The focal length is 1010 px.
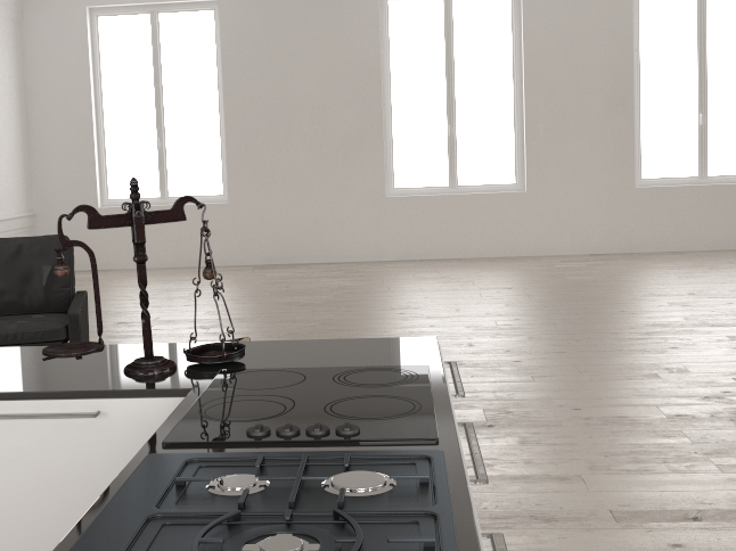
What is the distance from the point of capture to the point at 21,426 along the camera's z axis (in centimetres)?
232

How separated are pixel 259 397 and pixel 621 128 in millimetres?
11361

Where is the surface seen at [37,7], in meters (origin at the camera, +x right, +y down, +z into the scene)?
(-4.32, -3.50, 12.81)

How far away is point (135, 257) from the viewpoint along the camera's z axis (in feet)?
8.07

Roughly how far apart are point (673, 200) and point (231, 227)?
562 centimetres

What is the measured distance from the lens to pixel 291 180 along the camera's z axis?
12989 millimetres

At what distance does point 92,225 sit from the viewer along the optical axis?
2.42 m

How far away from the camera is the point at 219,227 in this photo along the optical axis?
42.9 feet

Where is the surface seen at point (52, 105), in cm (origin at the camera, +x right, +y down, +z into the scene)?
(-414, -224, 1296)

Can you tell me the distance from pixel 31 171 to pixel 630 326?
8.50 metres

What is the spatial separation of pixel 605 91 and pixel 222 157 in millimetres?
4947

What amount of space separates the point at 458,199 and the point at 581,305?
4.30 m

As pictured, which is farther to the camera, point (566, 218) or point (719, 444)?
point (566, 218)

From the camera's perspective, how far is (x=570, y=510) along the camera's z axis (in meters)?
3.97

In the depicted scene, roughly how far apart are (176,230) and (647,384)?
27.4 feet

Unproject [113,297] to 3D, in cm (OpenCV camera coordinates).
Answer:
(-267, 23, 1042)

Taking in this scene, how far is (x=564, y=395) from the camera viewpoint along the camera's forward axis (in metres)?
5.76

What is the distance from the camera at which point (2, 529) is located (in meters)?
2.35

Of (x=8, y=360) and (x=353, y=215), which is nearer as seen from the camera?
(x=8, y=360)

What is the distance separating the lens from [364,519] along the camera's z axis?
4.73 ft

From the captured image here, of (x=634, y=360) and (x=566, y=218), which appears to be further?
(x=566, y=218)

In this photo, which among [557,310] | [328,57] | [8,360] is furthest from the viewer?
[328,57]

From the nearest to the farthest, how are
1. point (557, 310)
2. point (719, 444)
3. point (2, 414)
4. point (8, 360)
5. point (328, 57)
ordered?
point (2, 414) < point (8, 360) < point (719, 444) < point (557, 310) < point (328, 57)
